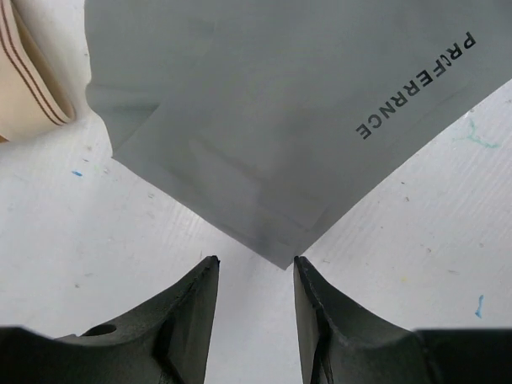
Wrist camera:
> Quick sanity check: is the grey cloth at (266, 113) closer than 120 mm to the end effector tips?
yes
